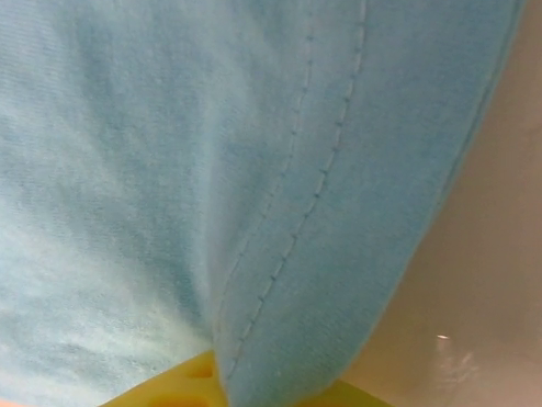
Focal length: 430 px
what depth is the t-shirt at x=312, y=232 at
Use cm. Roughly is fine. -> 8 cm or so.
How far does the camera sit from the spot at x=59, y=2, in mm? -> Maybe 84 mm.
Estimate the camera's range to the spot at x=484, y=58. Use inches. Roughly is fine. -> Depth: 3 in.
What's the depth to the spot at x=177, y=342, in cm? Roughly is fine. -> Close to 10 cm.
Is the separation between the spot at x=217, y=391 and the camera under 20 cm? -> Yes
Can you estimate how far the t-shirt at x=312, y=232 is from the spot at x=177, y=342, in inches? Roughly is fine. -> Looks like 2 in.
